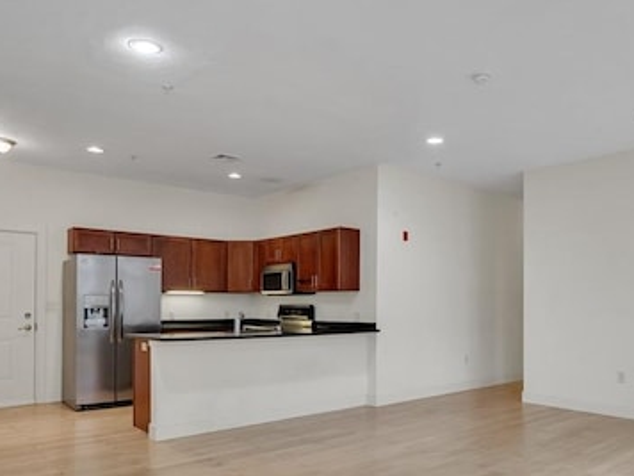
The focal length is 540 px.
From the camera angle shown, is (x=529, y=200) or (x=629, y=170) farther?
(x=529, y=200)

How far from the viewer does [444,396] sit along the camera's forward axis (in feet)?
22.1

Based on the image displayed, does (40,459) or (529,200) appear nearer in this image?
(40,459)

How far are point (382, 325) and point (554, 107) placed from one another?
10.3 ft

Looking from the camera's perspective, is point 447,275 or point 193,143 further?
point 447,275

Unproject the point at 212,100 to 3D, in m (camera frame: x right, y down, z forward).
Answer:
(-0.81, -1.09, 4.70)

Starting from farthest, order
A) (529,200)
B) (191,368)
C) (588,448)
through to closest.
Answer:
1. (529,200)
2. (191,368)
3. (588,448)

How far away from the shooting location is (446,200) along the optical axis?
286 inches

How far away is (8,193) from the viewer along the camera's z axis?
7070 mm

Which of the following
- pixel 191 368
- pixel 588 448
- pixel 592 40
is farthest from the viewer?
pixel 191 368

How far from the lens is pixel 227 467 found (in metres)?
4.05

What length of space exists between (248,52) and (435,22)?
4.14 feet

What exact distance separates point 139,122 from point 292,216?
10.3ft

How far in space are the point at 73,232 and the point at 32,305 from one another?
102cm

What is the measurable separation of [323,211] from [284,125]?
2345mm

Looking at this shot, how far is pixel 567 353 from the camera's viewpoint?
5.95m

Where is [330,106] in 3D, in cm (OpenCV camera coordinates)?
(14, -109, 471)

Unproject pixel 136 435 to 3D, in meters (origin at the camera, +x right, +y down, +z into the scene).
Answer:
(-1.67, 1.87, 5.20)

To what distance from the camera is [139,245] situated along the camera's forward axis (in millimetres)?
7580

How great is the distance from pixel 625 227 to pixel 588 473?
9.89 feet

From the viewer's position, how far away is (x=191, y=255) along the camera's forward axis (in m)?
8.04

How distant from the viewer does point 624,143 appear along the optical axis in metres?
5.34

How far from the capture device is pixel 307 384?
5979mm
